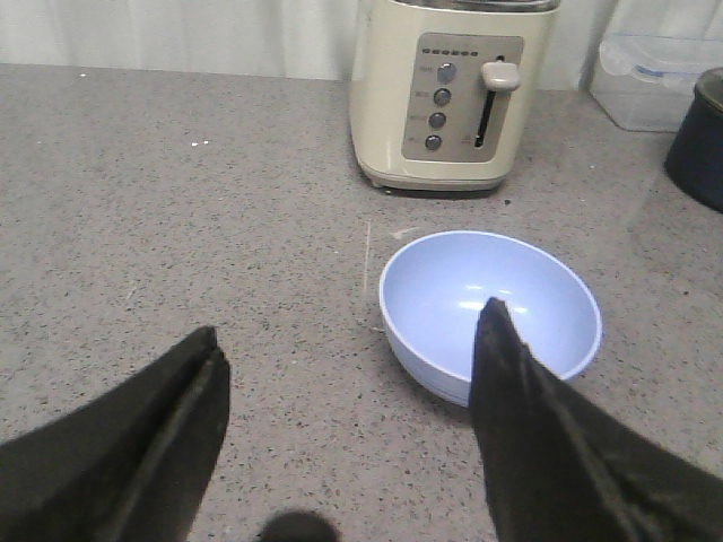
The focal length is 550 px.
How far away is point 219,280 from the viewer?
414 millimetres

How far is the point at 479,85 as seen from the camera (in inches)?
17.39

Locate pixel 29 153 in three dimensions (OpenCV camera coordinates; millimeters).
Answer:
(-317, -89, 533)

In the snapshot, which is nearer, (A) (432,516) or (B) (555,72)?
(A) (432,516)

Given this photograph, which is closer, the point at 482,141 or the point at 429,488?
the point at 429,488

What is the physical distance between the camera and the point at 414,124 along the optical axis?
18.25 inches

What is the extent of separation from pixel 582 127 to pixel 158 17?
518 mm

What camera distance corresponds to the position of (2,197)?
47.7cm

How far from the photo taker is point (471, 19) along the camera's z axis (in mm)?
409

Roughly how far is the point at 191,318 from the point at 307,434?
122 mm

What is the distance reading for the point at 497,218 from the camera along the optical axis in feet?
1.64

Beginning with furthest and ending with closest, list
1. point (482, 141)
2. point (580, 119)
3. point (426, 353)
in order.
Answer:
point (580, 119) → point (482, 141) → point (426, 353)

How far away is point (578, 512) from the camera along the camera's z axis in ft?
0.25

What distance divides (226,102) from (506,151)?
0.34 m

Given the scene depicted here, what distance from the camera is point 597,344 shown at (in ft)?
1.03

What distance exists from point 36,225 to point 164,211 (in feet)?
0.32

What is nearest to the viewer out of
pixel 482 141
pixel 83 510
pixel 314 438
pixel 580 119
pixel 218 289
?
pixel 83 510

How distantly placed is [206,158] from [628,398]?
0.42 metres

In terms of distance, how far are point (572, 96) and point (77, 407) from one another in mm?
657

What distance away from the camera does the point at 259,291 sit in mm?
408

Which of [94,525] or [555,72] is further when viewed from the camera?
[555,72]

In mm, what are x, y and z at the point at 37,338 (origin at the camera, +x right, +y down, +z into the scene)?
(-210, 60, 362)

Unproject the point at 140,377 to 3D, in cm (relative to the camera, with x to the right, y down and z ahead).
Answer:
(-3.5, 2.1, 8.7)
